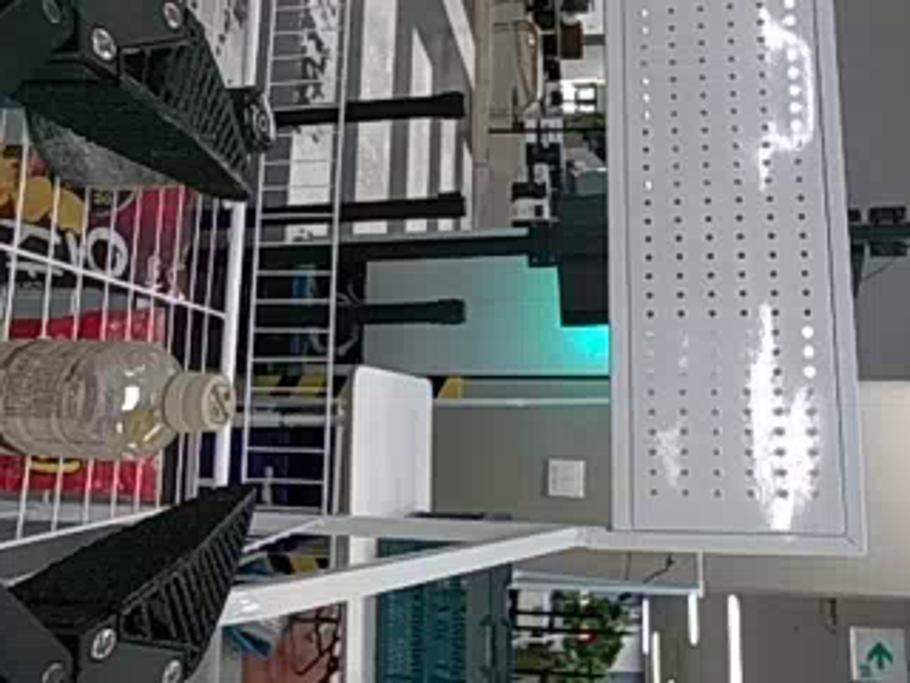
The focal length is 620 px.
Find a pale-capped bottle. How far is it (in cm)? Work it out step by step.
Pixel: (81, 399)
Edges: (106, 342), (106, 459)
Span in the image = 459 - 342 = 117 px
Real span ≈ 5.8 cm
Depth = focal length × real span / span in the image = 620 × 5.8 / 117 = 30.7 cm
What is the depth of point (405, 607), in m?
1.27
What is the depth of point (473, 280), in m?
2.35
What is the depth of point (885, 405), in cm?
198.9
